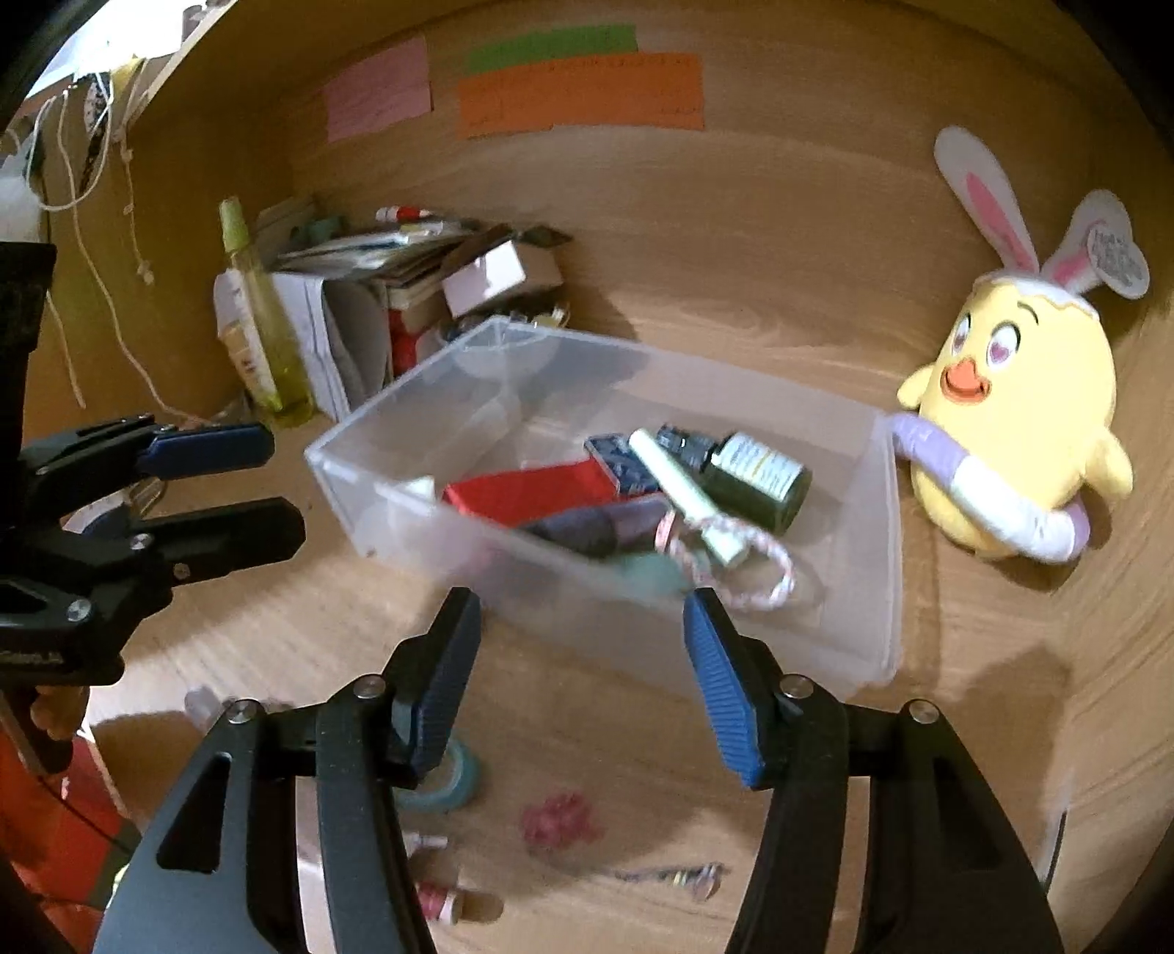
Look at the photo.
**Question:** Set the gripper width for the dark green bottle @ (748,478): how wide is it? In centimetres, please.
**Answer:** 4.0 centimetres

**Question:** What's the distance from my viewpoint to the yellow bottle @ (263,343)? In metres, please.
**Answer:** 0.302 metres

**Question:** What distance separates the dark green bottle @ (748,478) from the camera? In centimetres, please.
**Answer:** 22.3 centimetres

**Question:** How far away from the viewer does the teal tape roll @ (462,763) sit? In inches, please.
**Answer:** 5.8 inches

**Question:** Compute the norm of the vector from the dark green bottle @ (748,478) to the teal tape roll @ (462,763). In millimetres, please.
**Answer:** 188 millimetres

